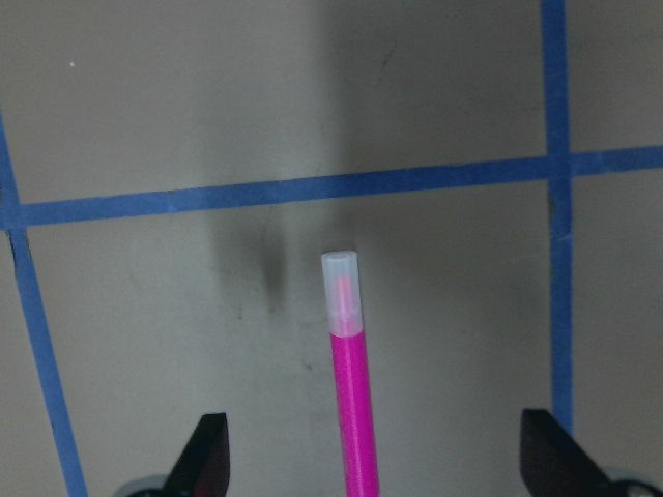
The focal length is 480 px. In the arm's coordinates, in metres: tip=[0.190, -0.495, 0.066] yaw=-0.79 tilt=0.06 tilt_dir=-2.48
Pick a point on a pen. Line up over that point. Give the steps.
Pen: pixel (351, 414)
Spot straight below the gripper: (363, 355)
Gap right in the image ≈ -0.006 m
Gap up in the image ≈ -0.028 m
Image right, in the arm's axes = (cos(yaw), sin(yaw)) = (cos(-0.79), sin(-0.79)) = (0.704, -0.710)
Image up, in the arm's axes = (-sin(yaw), cos(yaw)) = (0.710, 0.704)
Move = gap right · image right + gap up · image up = -0.006 · (0.704, -0.710) + (-0.028) · (0.710, 0.704) = (-0.024, -0.015) m
Goal = tip + move = (0.190, -0.495) + (-0.024, -0.015) = (0.166, -0.510) m
Length of the move = √((-0.024)² + (-0.015)²) = 0.028 m
Lined up before the move (within 0.02 m)? 0.028 ≥ 0.02, so no
